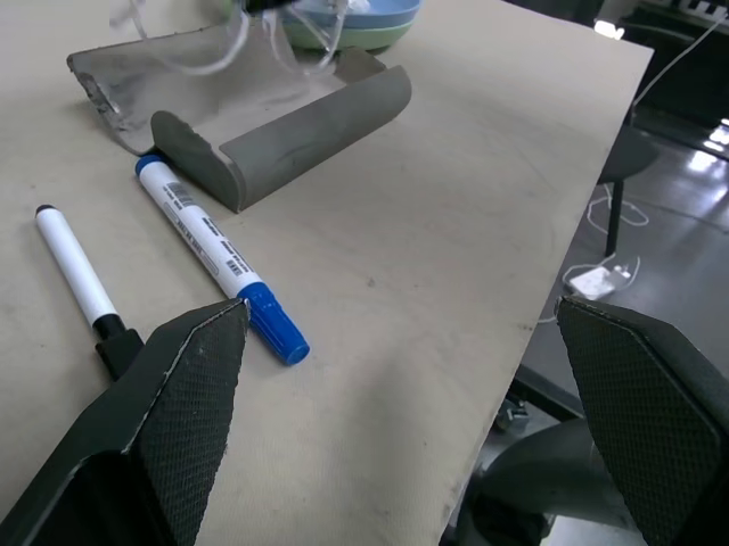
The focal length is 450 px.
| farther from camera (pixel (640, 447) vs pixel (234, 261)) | pixel (234, 261) |
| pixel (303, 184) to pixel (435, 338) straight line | 0.091 m |
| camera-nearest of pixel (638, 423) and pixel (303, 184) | pixel (638, 423) |
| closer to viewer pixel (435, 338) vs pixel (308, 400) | pixel (308, 400) |
